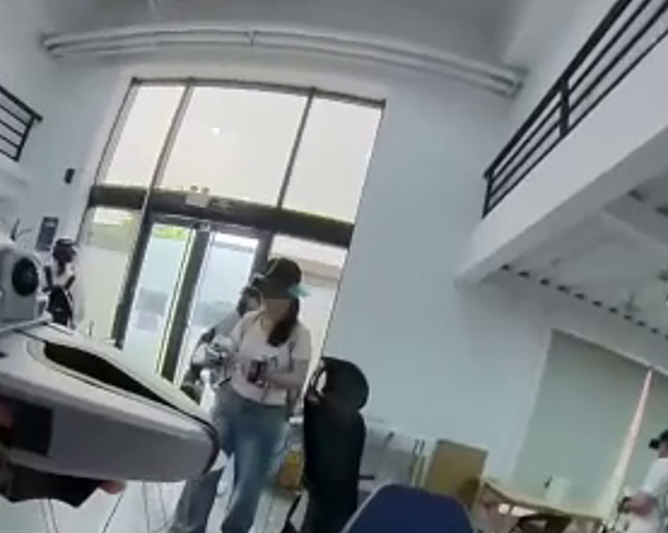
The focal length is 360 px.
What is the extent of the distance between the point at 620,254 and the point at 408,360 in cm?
208.2

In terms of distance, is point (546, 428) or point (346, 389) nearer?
point (346, 389)

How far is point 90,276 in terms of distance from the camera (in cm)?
386.6

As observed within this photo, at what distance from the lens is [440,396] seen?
344.8 cm

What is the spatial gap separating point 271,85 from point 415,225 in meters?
2.43

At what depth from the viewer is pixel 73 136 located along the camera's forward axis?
400.8 centimetres

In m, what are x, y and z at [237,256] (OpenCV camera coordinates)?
(-1.030, -0.129, 3.950)

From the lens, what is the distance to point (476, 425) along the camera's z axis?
3372mm

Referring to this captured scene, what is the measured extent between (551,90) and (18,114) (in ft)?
17.93

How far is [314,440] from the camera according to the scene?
3.787ft

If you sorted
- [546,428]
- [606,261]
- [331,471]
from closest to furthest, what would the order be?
[331,471]
[606,261]
[546,428]

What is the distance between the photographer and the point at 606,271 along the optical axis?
2945 millimetres

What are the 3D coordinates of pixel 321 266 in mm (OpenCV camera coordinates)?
(-125, -3, 3928)

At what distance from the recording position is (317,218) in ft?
13.28

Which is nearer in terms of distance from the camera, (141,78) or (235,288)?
(235,288)

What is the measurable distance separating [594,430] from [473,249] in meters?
2.48

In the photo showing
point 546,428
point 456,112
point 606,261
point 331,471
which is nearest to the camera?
point 331,471

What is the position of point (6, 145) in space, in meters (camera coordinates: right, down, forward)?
(-3.842, -1.788, 3.639)

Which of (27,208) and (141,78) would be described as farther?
(141,78)

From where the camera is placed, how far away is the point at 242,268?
3917 millimetres

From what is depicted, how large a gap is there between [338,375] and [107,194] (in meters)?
4.21

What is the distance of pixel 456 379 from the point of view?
349.4 cm

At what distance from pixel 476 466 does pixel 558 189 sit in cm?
268.3
